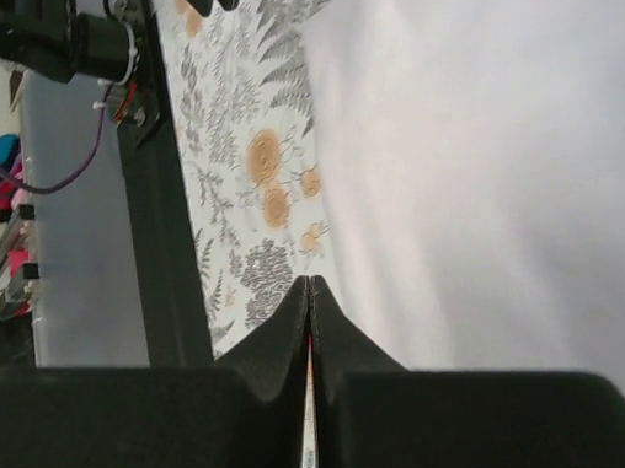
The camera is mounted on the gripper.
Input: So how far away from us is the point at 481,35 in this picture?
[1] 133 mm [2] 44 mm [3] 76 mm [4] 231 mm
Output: 4
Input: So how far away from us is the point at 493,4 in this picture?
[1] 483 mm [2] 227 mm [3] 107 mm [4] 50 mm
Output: 2
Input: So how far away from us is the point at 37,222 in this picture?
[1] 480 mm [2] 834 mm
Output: 2
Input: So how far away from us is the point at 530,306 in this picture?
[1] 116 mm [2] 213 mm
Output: 2
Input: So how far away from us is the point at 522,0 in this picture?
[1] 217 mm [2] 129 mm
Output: 1
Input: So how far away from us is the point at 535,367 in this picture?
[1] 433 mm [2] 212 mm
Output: 2
